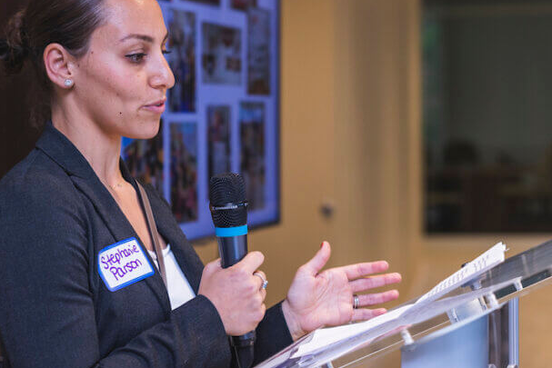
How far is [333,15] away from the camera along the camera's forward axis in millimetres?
5408

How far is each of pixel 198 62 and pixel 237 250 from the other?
1403 millimetres

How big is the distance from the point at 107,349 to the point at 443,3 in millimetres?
13354

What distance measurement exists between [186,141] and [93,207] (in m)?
1.35

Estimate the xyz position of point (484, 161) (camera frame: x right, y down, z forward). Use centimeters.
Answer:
(287, -31, 1419)

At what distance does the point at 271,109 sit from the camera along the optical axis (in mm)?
3244

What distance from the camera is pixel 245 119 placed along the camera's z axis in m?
3.07

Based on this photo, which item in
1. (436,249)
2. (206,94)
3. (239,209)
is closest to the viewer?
(239,209)

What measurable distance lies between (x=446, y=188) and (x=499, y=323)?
42.5 feet

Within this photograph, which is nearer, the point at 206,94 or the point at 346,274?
the point at 346,274

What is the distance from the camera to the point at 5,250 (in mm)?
1306

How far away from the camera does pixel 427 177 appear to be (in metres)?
14.3

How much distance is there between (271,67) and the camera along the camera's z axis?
3.22 metres

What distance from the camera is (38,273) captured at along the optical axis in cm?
129

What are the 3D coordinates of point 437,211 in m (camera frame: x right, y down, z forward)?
(2.25, 0.38, 14.29)

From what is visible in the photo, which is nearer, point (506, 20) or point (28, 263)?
point (28, 263)

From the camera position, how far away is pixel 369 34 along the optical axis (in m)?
6.63

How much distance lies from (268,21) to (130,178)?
1611mm

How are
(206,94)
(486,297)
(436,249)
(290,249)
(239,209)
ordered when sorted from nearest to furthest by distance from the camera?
(486,297)
(239,209)
(206,94)
(290,249)
(436,249)

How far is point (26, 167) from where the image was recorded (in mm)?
1411

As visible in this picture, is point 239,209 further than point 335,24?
No

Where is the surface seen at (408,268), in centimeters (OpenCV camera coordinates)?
(120, 76, 930)

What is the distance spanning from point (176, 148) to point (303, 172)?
272 cm
